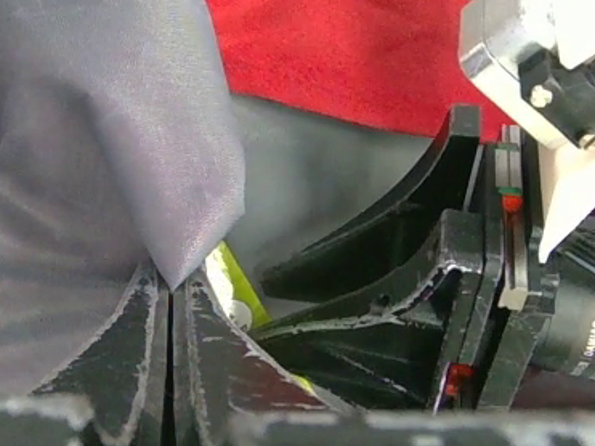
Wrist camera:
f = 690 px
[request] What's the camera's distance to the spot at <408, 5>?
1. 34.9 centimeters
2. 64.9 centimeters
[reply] 1. 34.9 centimeters
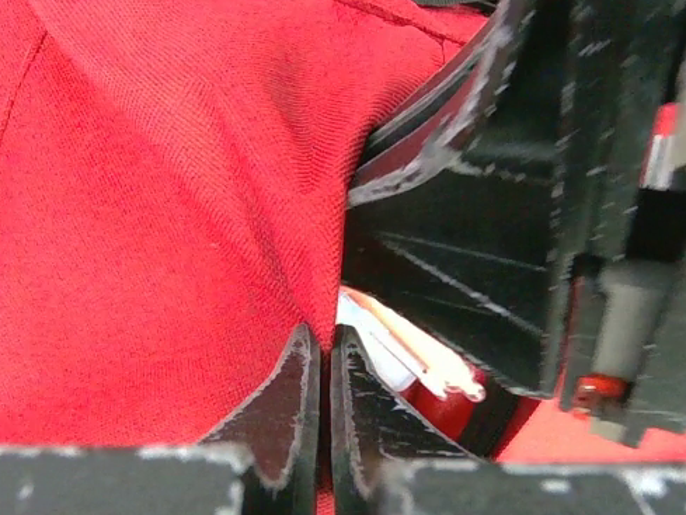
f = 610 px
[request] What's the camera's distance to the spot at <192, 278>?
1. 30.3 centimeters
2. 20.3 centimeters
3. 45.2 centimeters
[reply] 2. 20.3 centimeters
